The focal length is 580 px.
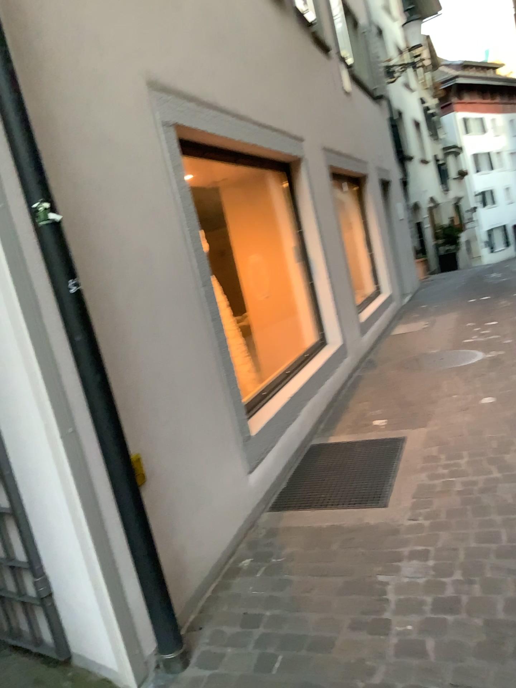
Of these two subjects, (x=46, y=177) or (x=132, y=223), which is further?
(x=132, y=223)

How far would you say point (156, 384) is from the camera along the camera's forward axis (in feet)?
7.55

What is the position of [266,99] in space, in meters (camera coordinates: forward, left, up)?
(4.18, -0.07, 1.72)

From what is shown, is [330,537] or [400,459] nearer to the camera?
[330,537]

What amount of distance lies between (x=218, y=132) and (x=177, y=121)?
1.73ft

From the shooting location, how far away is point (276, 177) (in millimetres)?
4516

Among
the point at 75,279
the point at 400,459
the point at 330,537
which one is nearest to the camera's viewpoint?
the point at 75,279

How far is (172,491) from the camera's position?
7.45ft

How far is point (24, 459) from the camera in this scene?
79.8 inches

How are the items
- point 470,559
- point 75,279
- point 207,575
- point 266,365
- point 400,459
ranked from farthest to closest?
point 266,365, point 400,459, point 207,575, point 470,559, point 75,279

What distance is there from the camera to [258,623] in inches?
83.9

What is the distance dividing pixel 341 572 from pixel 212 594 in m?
0.54

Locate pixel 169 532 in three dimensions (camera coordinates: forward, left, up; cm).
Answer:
(220, 33, -75)

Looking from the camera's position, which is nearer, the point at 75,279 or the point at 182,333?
the point at 75,279

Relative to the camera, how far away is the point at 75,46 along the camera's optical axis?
7.11 feet

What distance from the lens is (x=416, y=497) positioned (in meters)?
2.82

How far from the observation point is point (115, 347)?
213cm

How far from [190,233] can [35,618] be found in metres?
1.77

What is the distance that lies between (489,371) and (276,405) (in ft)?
6.41

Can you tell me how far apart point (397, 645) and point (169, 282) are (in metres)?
1.64

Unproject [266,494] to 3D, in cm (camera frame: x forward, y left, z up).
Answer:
(311, -5, -85)

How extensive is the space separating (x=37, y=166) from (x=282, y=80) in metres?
3.26

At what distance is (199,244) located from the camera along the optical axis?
2.85 m
